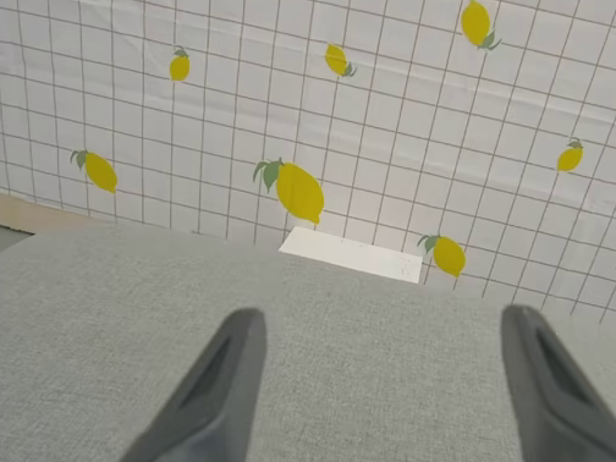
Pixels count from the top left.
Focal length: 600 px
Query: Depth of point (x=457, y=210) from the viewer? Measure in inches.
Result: Its depth is about 35 in.
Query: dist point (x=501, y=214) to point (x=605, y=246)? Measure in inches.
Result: About 6 in.
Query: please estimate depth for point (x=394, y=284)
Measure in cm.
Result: Close to 43 cm.
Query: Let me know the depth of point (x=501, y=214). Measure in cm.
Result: Around 88 cm.
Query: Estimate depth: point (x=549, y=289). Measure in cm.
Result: It's roughly 91 cm from the lens.
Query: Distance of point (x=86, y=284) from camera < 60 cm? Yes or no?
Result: Yes
